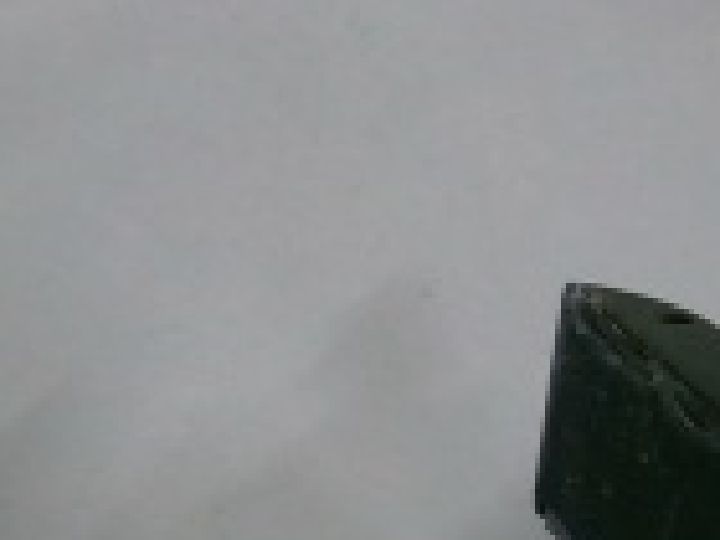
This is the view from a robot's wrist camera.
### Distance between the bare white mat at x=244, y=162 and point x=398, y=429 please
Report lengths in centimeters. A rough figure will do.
About 4 cm.

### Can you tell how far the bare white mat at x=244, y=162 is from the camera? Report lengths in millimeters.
About 143 mm.

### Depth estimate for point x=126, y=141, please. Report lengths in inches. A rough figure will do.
About 6 in.

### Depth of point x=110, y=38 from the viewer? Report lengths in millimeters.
About 149 mm.

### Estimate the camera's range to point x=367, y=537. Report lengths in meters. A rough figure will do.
About 0.12 m.

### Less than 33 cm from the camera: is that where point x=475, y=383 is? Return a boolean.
True

